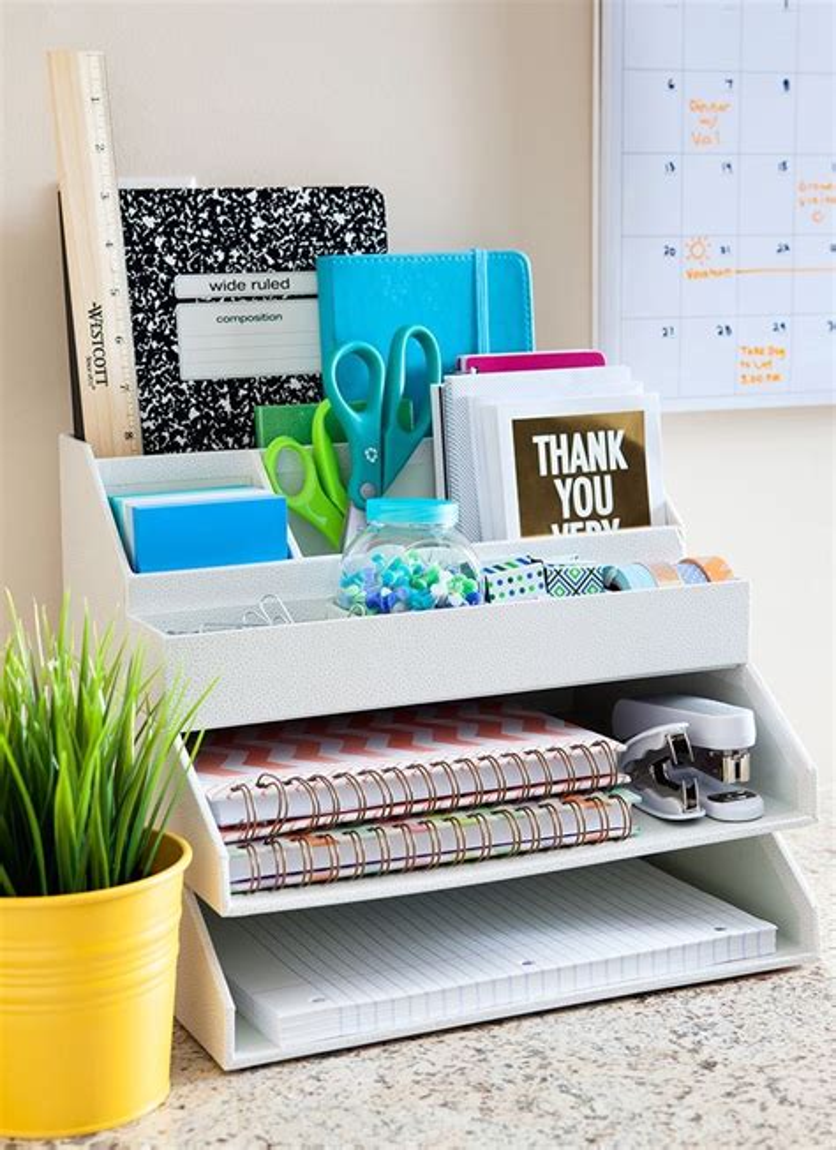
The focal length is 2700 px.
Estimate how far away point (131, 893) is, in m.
1.18
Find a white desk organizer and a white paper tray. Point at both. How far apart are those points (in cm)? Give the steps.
White desk organizer: at (438, 671), depth ≈ 129.3 cm
White paper tray: at (701, 868), depth ≈ 142.9 cm
Difference across the image ≈ 17.8 cm
Depth difference = 142.9 − 129.3 = 13.6 cm
Distance = √(difference across the image² + depth difference²) = √(17.8² + 13.6²) = 22.4 cm
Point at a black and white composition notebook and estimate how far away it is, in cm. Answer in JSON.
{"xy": [233, 300], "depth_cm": 142.5}
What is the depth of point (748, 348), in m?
1.60
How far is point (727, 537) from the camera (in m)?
1.63
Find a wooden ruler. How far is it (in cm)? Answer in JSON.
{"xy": [96, 253], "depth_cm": 137.9}
